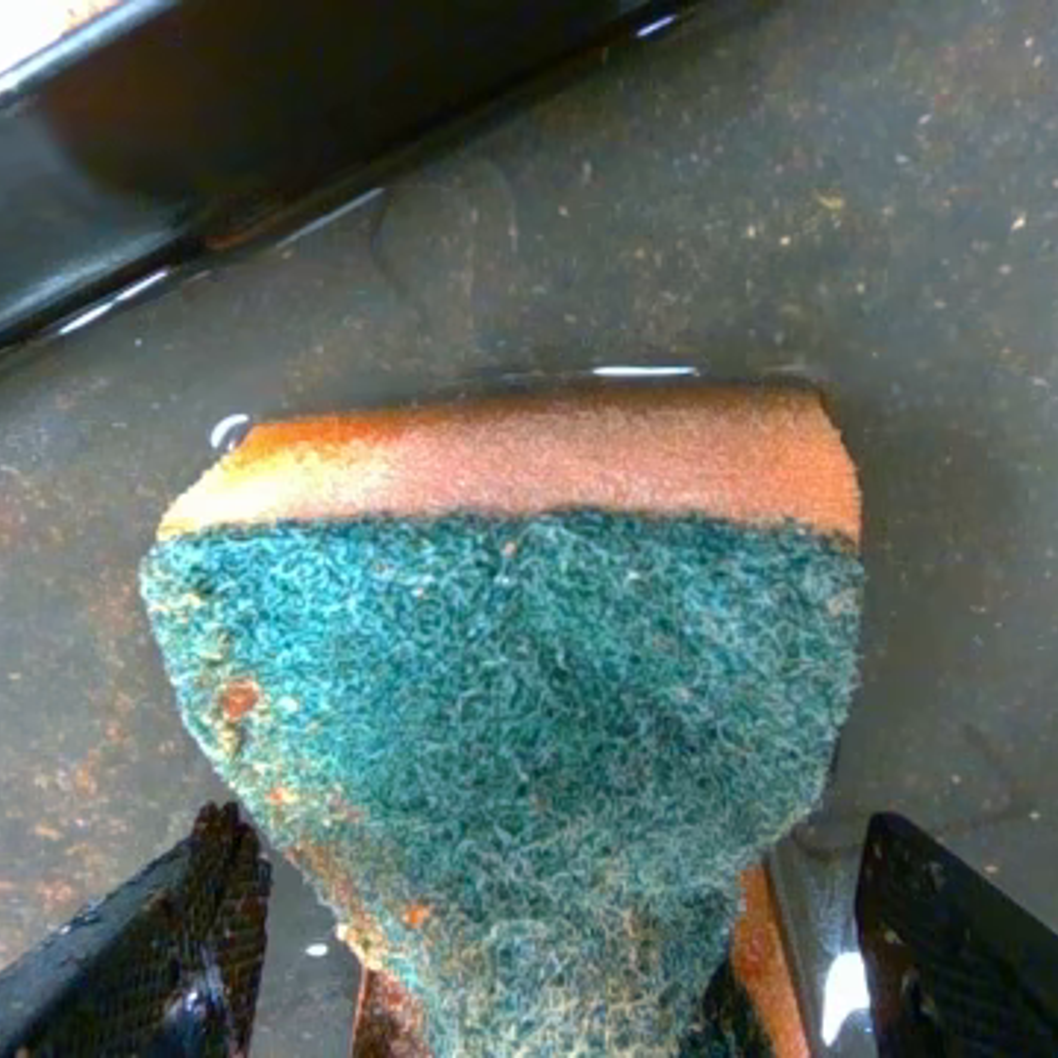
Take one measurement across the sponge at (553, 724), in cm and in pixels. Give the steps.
Physical span ≈ 5.1 cm
Opposite edges: (196, 735), (845, 716)
Span in pixels = √((845 - 196)² + (735 - 716)²) = 649 px
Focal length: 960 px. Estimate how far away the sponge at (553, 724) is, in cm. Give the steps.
Distance = focal length × physical span / span in pixels = 960 × 5.1 / 649 = 7.5 cm
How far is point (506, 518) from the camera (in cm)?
6.8
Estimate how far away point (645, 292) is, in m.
0.09
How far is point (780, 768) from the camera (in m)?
0.07
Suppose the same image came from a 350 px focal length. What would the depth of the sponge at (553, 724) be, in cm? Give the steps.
Distance = focal length × physical span / span in pixels = 350 × 5.1 / 649 = 2.8 cm
